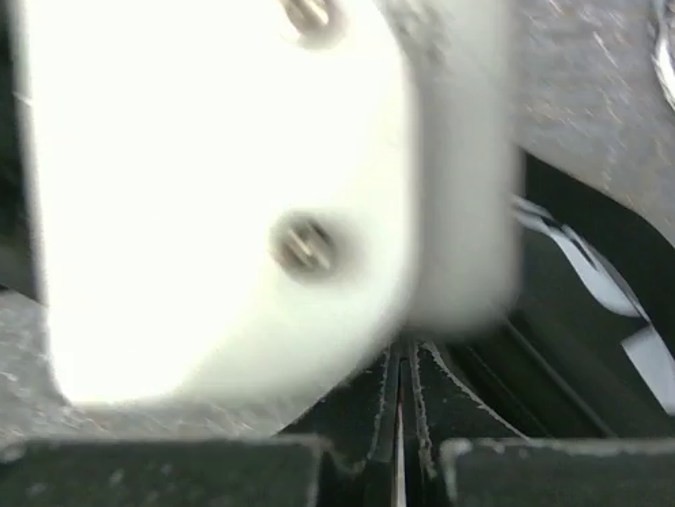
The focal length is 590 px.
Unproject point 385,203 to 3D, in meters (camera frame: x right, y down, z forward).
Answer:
(0.004, -0.004, 0.052)

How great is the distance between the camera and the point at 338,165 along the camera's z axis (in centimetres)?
5.1

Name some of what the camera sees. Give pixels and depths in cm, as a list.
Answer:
- white block (243, 170): 5.2 cm

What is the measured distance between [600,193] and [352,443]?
0.772ft

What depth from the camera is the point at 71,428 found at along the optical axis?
322 mm

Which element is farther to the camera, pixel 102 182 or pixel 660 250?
pixel 660 250

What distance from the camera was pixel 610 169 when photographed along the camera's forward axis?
274 millimetres

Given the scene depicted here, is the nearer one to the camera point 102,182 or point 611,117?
point 102,182

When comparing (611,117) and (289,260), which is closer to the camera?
(289,260)

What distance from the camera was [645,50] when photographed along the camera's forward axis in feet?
0.943

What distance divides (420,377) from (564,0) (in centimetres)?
28.6

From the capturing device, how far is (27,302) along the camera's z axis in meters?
0.358

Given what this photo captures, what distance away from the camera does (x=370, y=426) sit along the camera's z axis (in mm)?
82

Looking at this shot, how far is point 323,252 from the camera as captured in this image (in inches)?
2.07

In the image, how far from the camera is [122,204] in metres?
0.055

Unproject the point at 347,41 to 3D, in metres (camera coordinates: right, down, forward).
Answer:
(0.001, -0.018, 0.049)

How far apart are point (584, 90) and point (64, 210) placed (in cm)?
29.1

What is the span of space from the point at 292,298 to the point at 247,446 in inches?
0.81
